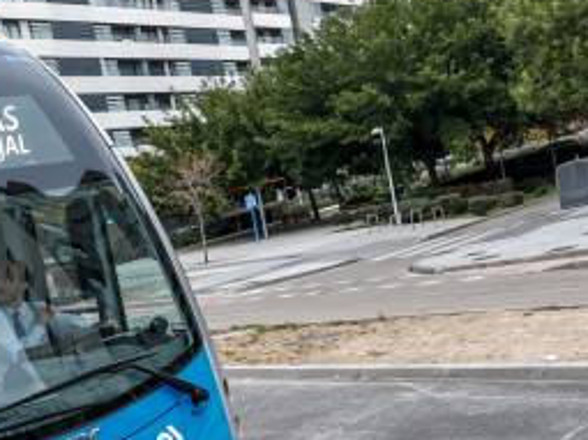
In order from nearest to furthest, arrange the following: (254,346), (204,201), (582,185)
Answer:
(254,346) → (582,185) → (204,201)

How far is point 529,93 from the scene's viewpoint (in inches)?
1577

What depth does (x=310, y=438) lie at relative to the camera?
9810 mm

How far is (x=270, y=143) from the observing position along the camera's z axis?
54.4 meters

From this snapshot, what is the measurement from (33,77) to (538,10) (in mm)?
34954

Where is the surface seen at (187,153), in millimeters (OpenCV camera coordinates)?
(-5328, -3329, 56829)

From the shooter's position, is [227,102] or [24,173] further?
[227,102]

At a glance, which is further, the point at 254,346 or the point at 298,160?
the point at 298,160

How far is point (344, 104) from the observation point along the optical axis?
162 feet

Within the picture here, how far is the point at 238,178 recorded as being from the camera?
58.1m

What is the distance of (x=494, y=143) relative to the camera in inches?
2066

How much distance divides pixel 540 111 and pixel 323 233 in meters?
12.4

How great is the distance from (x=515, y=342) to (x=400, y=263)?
658 inches

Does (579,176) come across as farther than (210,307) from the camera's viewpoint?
Yes

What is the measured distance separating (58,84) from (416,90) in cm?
4393

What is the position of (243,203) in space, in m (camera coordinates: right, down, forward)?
(-2.72, -0.84, 60.44)

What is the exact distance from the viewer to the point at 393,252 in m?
33.7

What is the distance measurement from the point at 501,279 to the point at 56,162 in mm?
16279

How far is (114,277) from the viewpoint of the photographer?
17.5 feet

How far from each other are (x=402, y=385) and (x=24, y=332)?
23.5 feet

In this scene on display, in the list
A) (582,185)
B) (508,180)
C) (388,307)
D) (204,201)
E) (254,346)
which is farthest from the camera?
(204,201)

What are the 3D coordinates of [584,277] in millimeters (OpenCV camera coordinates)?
(4771, 975, 19185)

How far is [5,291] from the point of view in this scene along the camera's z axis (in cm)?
490
